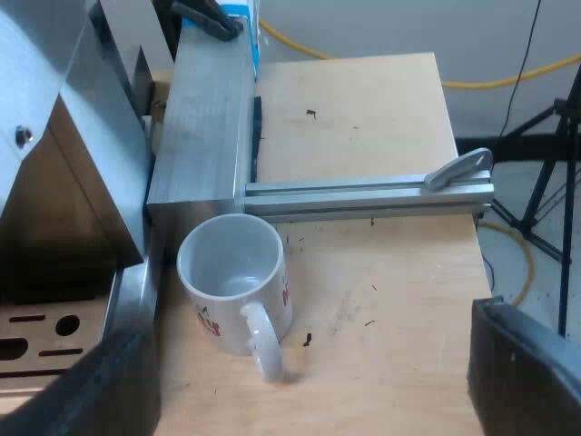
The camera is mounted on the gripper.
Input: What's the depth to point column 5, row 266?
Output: 18.9 inches.
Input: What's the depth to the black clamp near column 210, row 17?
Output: 25.1 inches.
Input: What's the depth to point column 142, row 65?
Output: 26.5 inches.
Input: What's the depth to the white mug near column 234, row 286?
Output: 18.8 inches.
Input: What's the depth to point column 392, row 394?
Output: 17.3 inches.
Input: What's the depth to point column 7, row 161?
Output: 11.3 inches.
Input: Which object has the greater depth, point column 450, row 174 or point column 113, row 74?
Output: Point column 450, row 174.
